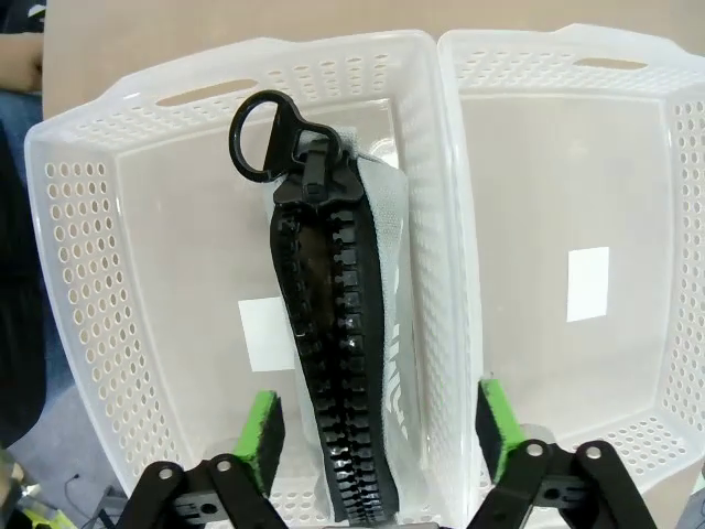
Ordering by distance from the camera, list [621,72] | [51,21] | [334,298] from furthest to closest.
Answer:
[51,21] > [621,72] > [334,298]

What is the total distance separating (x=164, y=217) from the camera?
230 millimetres

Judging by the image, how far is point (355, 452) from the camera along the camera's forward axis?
15.6cm

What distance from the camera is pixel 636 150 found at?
0.220 metres

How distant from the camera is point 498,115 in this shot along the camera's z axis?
217 mm

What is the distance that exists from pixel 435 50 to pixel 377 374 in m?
0.133

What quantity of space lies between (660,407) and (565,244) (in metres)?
0.189

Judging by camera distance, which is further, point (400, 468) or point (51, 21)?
point (51, 21)

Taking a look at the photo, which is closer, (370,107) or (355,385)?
(355,385)

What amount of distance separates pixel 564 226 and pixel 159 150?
0.859 ft

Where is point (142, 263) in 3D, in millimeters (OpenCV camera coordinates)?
(-136, -3, 236)

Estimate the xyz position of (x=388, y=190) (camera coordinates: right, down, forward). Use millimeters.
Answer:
(15, -32, 159)

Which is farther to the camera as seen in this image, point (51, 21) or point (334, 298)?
point (51, 21)

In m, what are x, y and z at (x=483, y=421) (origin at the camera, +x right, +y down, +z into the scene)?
(0.047, 0.055, 0.131)

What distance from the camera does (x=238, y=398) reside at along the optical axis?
0.256 meters

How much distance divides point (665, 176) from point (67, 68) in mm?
447

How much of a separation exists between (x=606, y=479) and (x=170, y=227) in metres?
0.250

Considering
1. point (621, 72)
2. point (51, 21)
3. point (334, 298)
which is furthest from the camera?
point (51, 21)

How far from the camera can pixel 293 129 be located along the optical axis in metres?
0.152

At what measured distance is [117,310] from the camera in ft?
0.716

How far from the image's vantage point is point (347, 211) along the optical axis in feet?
0.473

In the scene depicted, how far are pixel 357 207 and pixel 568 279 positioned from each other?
0.173 meters

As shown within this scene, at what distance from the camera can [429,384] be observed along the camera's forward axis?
0.788 ft
